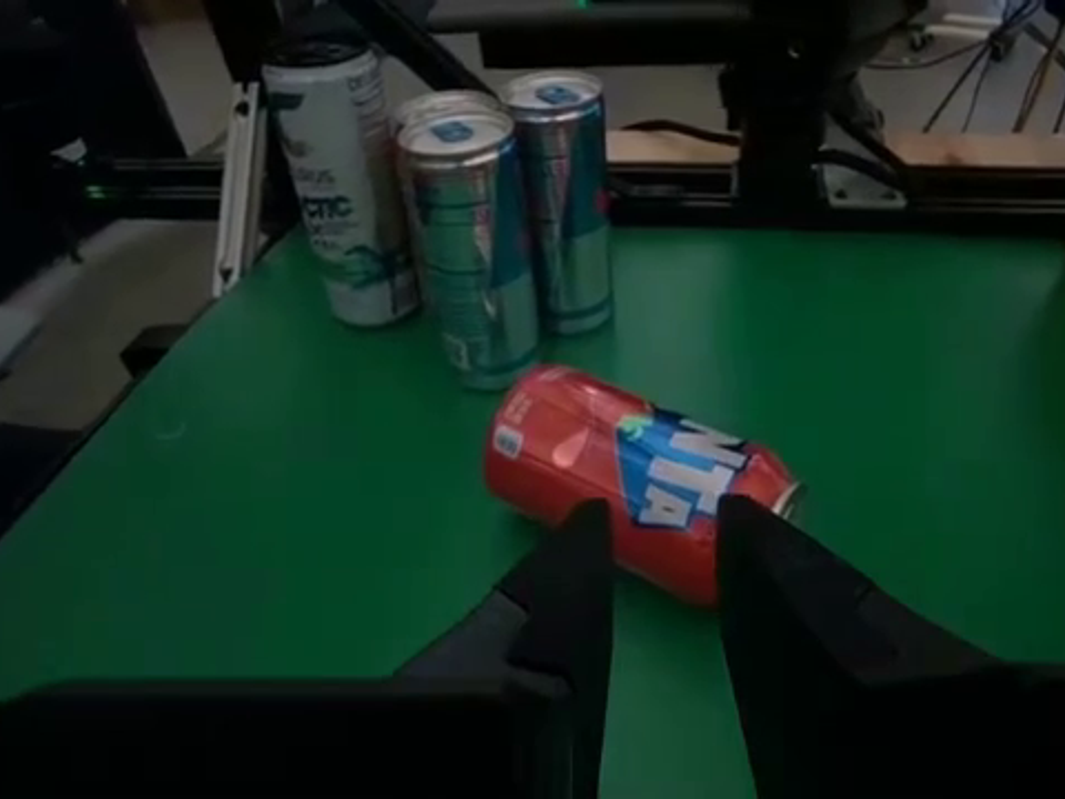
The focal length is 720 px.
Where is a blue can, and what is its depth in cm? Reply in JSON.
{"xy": [553, 100], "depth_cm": 35.2}
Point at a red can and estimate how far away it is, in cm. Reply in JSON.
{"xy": [582, 444], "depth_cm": 27.2}
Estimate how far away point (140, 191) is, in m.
0.635
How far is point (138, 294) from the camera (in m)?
2.233
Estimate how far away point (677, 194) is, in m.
0.516
